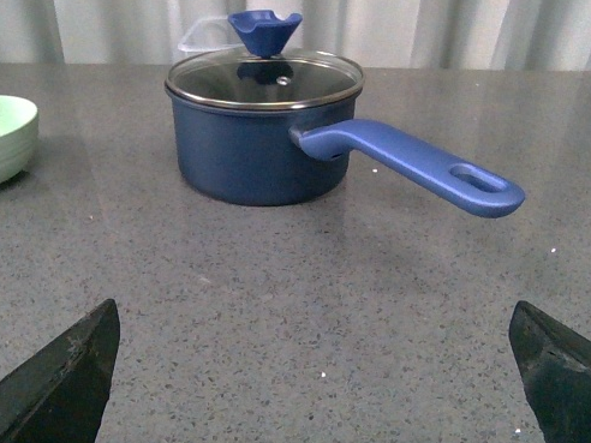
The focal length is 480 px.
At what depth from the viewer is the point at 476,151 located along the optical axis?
503 mm

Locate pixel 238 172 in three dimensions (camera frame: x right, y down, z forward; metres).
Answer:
(-0.045, -0.039, 0.375)

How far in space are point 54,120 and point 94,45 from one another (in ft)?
0.906

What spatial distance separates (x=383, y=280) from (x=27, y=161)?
1.075ft

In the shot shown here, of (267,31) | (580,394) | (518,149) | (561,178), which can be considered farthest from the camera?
(518,149)

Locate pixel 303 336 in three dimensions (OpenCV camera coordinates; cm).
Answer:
(0.4, 6.5, 27.5)

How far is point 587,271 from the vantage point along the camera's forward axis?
339 millimetres

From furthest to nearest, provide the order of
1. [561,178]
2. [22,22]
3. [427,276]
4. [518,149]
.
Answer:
[22,22], [518,149], [561,178], [427,276]

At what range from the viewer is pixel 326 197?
41.1 centimetres

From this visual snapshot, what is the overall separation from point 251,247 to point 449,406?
0.547 ft

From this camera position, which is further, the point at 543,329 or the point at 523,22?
the point at 523,22

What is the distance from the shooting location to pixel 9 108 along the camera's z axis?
43.8 centimetres

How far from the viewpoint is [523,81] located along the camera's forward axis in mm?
726

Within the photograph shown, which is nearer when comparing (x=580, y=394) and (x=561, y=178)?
(x=580, y=394)

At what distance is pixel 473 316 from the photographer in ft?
0.972

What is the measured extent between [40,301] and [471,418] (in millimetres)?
253

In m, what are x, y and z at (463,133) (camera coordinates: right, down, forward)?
(0.187, -0.099, 0.544)

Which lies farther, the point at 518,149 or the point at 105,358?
the point at 518,149

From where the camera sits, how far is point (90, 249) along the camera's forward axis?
338 mm

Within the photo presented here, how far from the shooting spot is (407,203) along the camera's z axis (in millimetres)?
407

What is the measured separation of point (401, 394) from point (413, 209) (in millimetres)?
186

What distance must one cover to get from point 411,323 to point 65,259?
23.5 centimetres

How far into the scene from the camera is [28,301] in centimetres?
28.9
